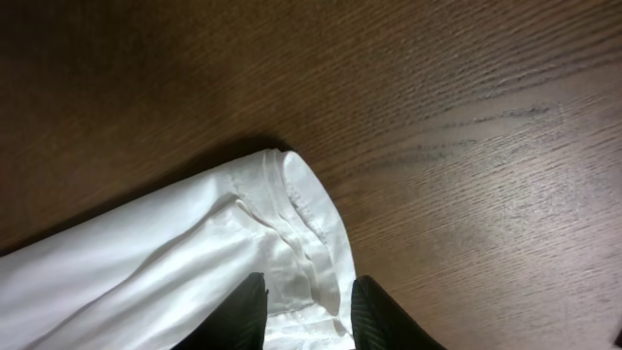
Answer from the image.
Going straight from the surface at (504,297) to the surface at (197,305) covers 192 millimetres.
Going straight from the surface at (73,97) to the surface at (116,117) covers 23 millimetres.
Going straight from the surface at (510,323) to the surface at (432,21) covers 195 millimetres.
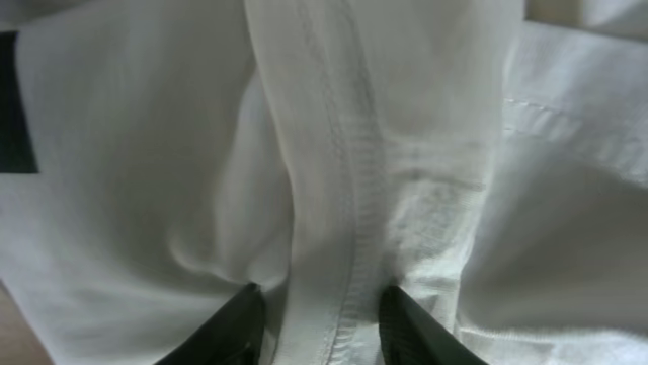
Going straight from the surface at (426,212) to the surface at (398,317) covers 35 millimetres.
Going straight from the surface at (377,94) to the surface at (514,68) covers 43 millimetres.
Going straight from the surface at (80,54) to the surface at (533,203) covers 151 millimetres.
